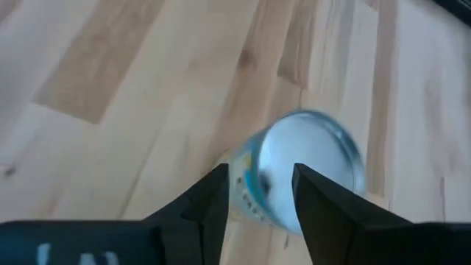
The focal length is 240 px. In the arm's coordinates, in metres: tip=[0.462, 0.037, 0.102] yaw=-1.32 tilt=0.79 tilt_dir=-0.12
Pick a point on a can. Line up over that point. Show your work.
Can: at (306, 139)
Spot straight below the gripper: (249, 179)
Offset right in the picture ≈ 0.034 m
Offset up in the picture ≈ 0.024 m
Picture right, in the arm's axes = (cos(yaw), sin(yaw)) = (cos(-1.32), sin(-1.32)) = (0.248, -0.969)
Picture up, in the arm's axes = (-sin(yaw), cos(yaw)) = (0.969, 0.248)
Move = offset right × picture right + offset up × picture up = 0.034 × (0.248, -0.969) + 0.024 × (0.969, 0.248) = (0.032, -0.027) m
Target = tip + move = (0.462, 0.037) + (0.032, -0.027) = (0.494, 0.010) m
Distance to move = √(0.032² + (-0.027)²) = 0.042 m
Already lined up (within 0.02 m)? 0.042 ≥ 0.02, so no
